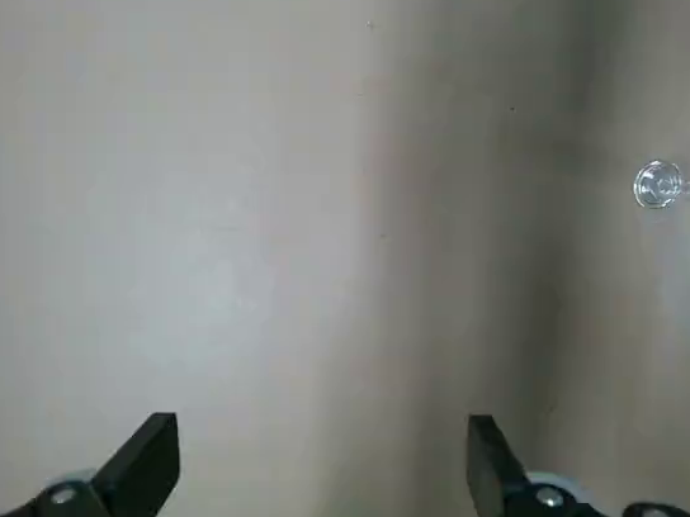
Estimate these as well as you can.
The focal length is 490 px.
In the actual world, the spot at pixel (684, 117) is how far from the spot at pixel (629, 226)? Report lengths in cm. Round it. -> 14 centimeters
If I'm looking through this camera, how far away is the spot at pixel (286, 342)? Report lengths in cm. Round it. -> 62 centimeters
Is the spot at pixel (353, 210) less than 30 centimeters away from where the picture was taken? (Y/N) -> N
